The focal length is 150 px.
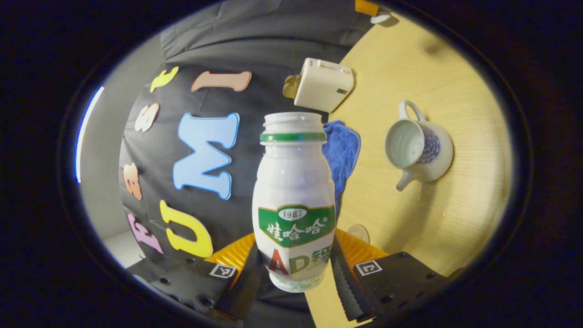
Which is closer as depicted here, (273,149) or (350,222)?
(273,149)

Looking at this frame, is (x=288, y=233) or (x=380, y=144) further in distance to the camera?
(x=380, y=144)

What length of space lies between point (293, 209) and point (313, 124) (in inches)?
2.21

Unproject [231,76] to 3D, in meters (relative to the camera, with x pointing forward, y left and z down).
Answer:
(0.554, 0.309, -0.514)

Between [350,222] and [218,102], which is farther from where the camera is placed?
[218,102]

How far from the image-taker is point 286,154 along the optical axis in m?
0.081

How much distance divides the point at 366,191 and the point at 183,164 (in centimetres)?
69.2

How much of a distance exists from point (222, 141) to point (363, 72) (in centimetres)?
58.8

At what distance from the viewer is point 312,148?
0.275 feet

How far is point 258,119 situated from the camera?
557 millimetres

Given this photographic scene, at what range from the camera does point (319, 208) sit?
0.262ft

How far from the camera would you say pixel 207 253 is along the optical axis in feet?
1.663

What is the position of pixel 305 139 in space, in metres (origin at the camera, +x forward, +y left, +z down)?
(0.079, -0.007, -0.017)

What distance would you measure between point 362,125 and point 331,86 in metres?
0.181

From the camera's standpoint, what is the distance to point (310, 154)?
0.273 ft

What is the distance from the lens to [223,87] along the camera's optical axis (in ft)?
1.796

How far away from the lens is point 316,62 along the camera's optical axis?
0.361 metres
